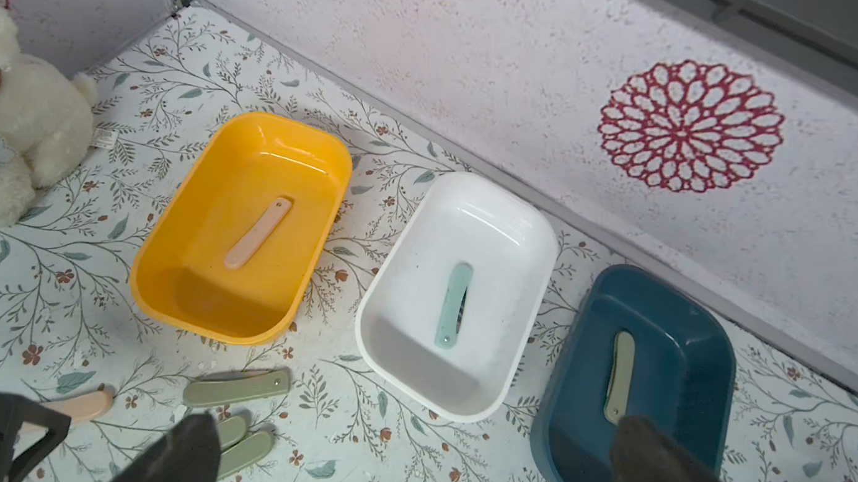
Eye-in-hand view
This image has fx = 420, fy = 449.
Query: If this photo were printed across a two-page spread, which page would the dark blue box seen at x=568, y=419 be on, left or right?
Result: right
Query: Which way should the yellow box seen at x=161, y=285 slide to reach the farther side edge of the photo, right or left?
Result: right
